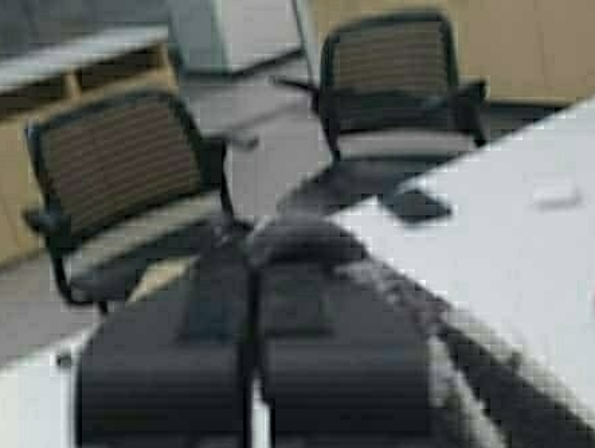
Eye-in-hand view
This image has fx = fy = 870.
Tell me how far into the scene pixel <42, 97> sits, measured from the camera.
Roughly 399 cm from the viewpoint.

Quick check: how far is pixel <559, 190> from pixel <399, 34>?
Straight line: 122 cm.

What's the depth to pixel <87, 229>?
Maybe 189 cm.

Which is closer: pixel <556, 302>, pixel <559, 190>?
Pixel <556, 302> is closest.

Is distance camera to pixel <484, 199> smaller than 200 cm?
Yep

If I'm looking through this camera, how far away is pixel <572, 159>?
Maybe 112 cm.

how far away is pixel <399, 34> from the camera in this shot
It's roughly 215 cm from the lens.

